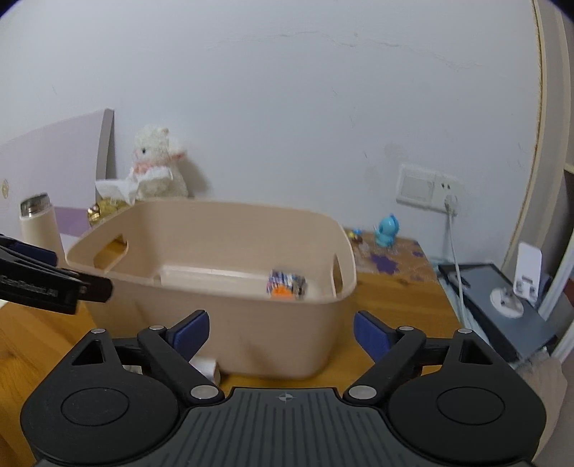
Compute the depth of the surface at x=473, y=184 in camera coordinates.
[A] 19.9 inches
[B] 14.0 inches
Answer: [A]
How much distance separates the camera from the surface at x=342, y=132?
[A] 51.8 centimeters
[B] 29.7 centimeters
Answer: [A]
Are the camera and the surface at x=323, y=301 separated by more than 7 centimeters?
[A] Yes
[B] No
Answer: [A]
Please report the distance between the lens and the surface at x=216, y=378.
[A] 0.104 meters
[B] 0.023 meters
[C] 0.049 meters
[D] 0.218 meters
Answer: [D]
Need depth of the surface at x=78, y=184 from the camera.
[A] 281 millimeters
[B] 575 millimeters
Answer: [B]
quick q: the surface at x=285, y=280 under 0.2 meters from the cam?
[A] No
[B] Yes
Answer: [A]
